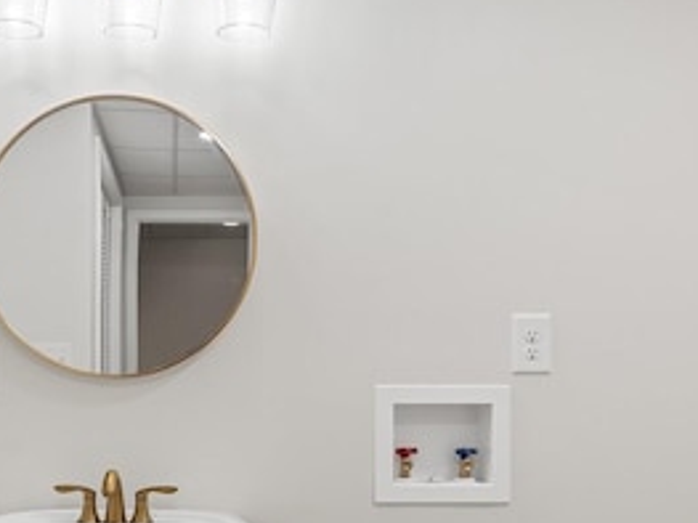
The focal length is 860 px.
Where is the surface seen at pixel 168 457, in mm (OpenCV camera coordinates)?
(-378, 412, 1751)

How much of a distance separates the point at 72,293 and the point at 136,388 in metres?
0.24

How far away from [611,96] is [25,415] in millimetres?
1400

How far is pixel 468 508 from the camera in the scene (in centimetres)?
185

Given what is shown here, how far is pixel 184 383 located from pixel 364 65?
2.52 ft

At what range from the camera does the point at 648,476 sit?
6.27 feet

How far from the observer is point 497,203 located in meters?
1.92

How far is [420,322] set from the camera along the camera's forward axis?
1.87 metres

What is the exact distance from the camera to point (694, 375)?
1.94 metres

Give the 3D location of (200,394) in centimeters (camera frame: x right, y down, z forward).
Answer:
(-31, 28, 178)

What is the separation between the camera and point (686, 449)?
6.33 ft

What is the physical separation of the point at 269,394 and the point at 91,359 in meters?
0.38

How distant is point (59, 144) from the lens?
5.80 ft

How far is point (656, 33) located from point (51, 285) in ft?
4.48

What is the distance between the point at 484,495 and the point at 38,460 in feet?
3.09

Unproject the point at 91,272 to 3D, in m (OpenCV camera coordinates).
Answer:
(-0.53, 0.02, 1.74)

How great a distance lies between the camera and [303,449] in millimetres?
1803

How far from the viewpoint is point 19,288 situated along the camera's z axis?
172 cm
